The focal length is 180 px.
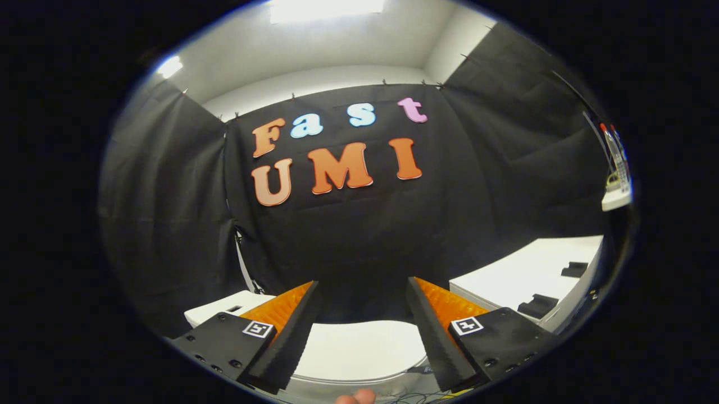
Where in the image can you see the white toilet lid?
[359, 350]

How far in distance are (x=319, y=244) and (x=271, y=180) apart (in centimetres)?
66.0

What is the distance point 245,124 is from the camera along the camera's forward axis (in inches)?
49.01

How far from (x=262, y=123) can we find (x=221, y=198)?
824mm

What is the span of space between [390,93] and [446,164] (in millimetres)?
854

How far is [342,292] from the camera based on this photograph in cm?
120.7

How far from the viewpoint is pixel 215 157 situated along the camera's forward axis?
1.096m

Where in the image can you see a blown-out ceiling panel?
(325, 10)

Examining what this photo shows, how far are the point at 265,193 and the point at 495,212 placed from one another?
6.084 feet

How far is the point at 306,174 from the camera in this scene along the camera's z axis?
1232 mm

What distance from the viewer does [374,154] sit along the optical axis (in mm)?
1235

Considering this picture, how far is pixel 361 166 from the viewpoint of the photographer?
4.027 ft

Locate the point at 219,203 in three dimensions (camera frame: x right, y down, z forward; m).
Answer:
(-1.208, -0.004, 1.139)

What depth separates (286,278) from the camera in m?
1.212

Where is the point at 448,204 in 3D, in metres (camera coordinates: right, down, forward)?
(0.615, 0.001, 1.230)

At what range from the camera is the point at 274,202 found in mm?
1232
